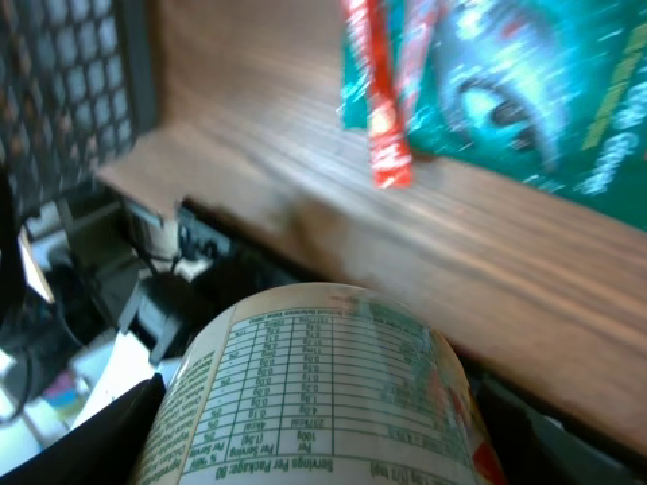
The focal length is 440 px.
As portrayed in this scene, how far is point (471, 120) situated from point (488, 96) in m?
0.02

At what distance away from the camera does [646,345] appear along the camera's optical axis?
0.29 meters

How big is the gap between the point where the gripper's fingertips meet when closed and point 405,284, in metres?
0.33

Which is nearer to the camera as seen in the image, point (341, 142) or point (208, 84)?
point (341, 142)

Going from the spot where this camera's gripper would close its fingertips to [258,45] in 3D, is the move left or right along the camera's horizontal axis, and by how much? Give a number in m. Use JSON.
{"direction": "left", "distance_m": 0.057}

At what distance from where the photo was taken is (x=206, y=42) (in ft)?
1.39

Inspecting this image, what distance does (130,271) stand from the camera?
270.0 cm

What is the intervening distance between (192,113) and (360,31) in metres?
0.27

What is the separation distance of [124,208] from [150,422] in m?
2.62

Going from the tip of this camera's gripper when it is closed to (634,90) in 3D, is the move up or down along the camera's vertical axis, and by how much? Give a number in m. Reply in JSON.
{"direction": "up", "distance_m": 0.111}

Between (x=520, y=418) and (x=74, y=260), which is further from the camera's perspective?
(x=74, y=260)

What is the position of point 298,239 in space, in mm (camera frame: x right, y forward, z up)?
(-27, 479, 4)

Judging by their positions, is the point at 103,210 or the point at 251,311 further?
the point at 103,210

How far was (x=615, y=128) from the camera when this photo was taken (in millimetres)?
232

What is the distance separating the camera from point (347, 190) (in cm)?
40.0

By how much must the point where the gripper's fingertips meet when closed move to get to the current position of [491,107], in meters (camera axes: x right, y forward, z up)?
(0.103, 0.172, 0.117)

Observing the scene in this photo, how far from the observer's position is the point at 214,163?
1.673 ft

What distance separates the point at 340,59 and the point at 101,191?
236.0 cm

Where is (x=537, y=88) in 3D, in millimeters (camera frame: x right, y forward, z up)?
(121, 246, 87)

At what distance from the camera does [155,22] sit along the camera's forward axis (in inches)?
17.98

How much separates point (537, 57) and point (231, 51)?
10.87 inches

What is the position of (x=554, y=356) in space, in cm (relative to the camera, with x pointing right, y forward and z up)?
(18.2, 34.4, -9.0)

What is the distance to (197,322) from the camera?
1.317 feet

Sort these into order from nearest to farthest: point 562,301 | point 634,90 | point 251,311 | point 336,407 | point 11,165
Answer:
point 336,407 < point 251,311 < point 634,90 < point 562,301 < point 11,165

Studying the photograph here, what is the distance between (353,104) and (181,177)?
320 millimetres

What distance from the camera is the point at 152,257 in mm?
2572

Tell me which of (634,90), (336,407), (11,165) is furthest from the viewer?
(11,165)
